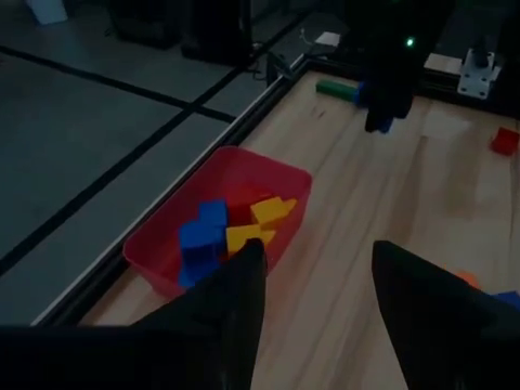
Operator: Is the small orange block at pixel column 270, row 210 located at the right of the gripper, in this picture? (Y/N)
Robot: N
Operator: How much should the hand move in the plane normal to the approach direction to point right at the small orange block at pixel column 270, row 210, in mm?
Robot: It's 37 millimeters left and 97 millimeters down.
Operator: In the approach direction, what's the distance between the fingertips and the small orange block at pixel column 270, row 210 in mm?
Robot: Looks like 281 millimeters.
